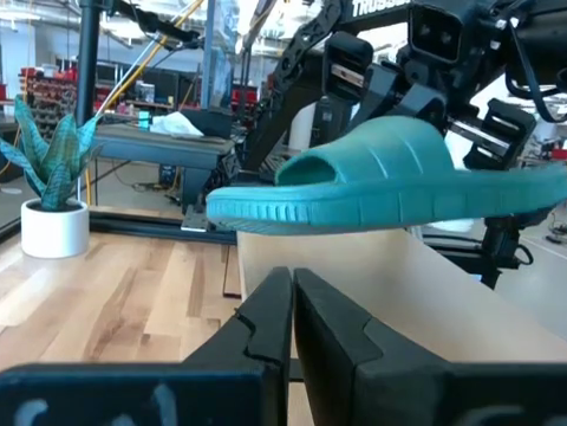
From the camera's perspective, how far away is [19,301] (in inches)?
14.43

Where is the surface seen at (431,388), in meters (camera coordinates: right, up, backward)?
(0.015, -0.017, -0.038)

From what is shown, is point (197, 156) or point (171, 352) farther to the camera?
point (197, 156)

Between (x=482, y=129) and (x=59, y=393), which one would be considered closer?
(x=59, y=393)

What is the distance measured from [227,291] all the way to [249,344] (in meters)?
0.395

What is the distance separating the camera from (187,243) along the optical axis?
1.814 feet

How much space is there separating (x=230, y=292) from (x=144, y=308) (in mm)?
100

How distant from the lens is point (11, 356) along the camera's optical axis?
298 mm

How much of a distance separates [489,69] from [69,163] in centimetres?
51.7

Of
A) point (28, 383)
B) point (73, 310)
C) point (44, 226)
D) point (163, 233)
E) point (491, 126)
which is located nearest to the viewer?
point (28, 383)

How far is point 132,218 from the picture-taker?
629 mm

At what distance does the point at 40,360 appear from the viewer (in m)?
0.298

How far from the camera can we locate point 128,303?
391mm

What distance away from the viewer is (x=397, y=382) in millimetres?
46

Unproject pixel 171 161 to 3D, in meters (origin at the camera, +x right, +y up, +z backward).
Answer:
(-0.223, 0.102, -0.749)

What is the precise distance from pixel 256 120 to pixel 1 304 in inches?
17.24

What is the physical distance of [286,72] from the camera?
553 mm
